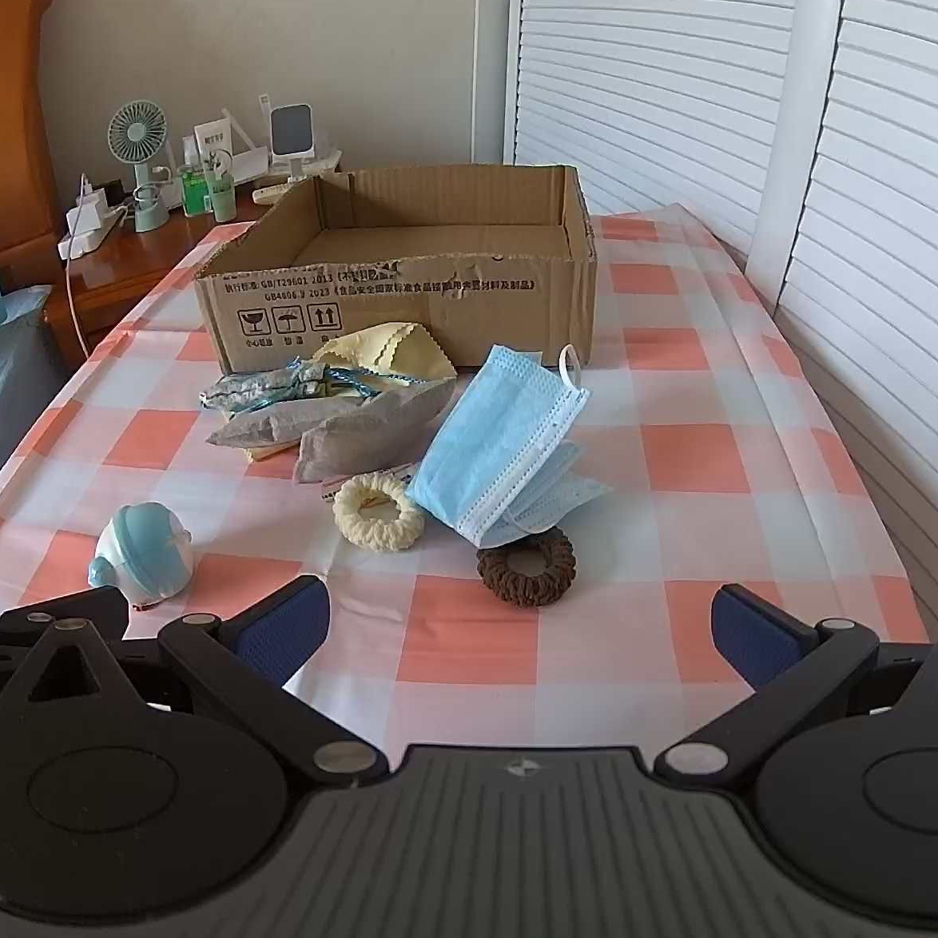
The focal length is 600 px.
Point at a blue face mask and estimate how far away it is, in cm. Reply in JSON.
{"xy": [495, 478], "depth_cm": 25.9}
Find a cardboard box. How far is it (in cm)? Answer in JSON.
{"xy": [460, 265], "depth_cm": 32.8}
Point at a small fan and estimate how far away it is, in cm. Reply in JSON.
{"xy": [136, 132], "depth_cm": 67.0}
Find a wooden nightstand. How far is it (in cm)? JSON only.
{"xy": [113, 276], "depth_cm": 63.9}
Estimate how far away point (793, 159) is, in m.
0.44
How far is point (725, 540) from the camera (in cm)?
28.0
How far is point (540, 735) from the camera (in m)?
0.20
